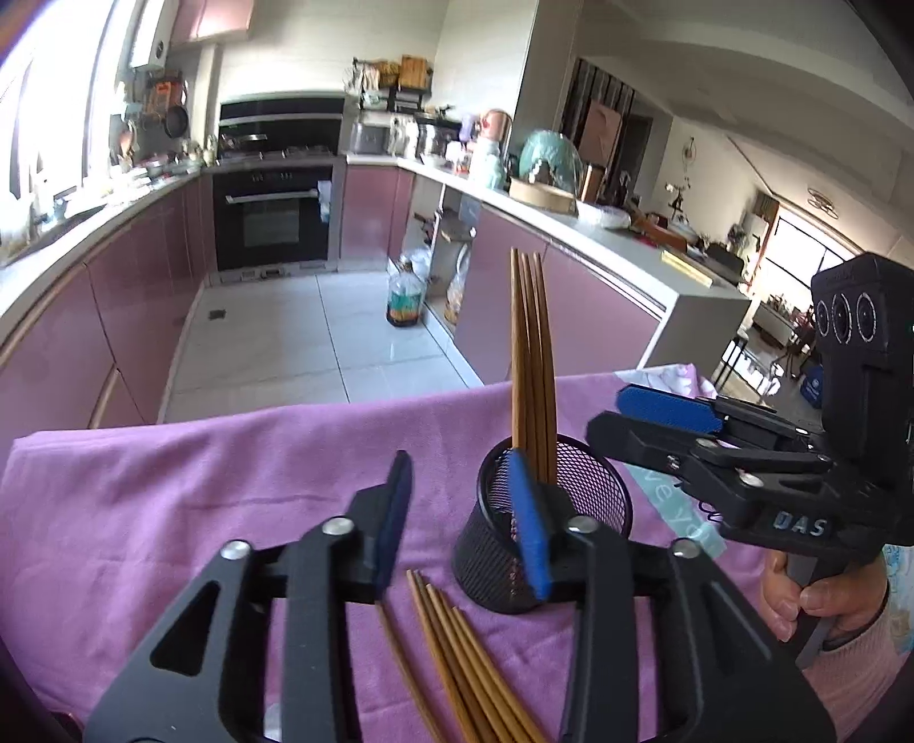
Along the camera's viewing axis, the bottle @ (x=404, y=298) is 175 centimetres out.
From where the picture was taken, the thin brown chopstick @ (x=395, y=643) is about 16 centimetres away.
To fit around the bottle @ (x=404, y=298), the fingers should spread 18 centimetres.
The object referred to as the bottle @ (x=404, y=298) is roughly 34 centimetres long.
